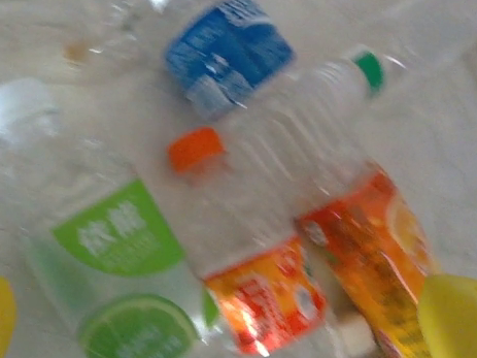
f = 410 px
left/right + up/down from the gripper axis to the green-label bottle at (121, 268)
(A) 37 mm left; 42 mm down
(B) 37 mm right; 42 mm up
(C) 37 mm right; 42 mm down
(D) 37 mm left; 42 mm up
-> A
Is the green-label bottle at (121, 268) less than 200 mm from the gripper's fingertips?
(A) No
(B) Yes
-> B
